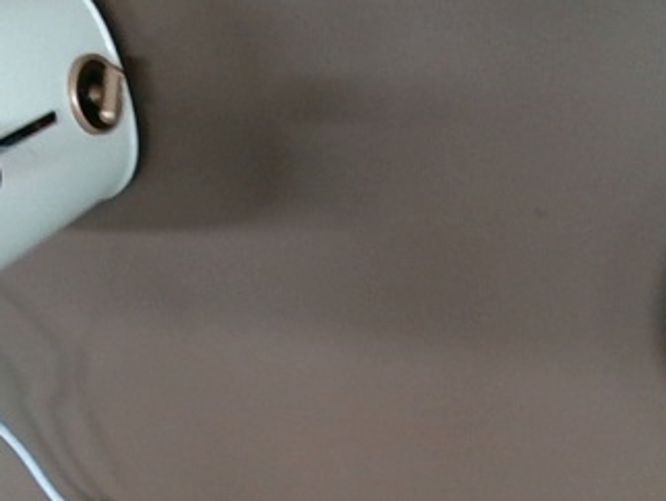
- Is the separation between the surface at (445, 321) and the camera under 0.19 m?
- Nope
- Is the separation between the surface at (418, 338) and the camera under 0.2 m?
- Nope
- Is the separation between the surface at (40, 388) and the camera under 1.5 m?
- Yep
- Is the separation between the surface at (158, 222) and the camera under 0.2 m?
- Nope
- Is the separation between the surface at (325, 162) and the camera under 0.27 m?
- Nope
